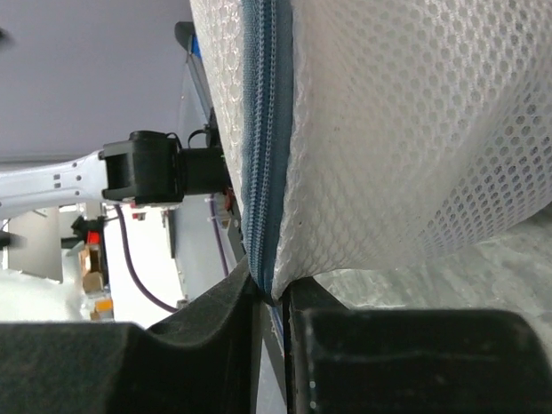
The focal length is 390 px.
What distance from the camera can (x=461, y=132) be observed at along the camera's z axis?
0.095 meters

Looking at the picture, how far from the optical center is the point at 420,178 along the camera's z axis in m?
0.097

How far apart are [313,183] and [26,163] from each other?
0.848 meters

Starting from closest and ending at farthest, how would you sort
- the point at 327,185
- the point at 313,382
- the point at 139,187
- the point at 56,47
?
the point at 313,382
the point at 327,185
the point at 139,187
the point at 56,47

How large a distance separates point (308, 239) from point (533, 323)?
0.143 metres

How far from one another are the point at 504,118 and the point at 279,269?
69 mm

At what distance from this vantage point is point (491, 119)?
0.310ft

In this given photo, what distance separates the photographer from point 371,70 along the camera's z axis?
8.5 cm

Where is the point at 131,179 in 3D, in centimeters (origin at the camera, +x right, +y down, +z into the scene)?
(-16.8, -3.1, 45.4)

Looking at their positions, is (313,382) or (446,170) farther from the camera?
(446,170)

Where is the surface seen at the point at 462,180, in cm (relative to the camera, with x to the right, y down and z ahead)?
(5.1, -0.7, 10.3)

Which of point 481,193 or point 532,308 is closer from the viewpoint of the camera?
point 481,193

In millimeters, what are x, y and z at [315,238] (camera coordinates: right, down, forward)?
(10, 8, 94)

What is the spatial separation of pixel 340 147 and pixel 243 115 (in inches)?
0.88

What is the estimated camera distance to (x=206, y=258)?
0.707 m

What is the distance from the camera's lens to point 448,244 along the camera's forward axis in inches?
4.74

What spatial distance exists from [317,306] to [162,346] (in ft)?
0.161

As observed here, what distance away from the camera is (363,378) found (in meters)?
0.030

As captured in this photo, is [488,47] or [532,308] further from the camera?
[532,308]

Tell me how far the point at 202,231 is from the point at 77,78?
34.1cm

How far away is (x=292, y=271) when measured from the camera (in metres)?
0.098

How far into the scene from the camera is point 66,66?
25.60 inches

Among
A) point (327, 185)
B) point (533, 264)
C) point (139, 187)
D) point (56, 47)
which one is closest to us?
point (327, 185)
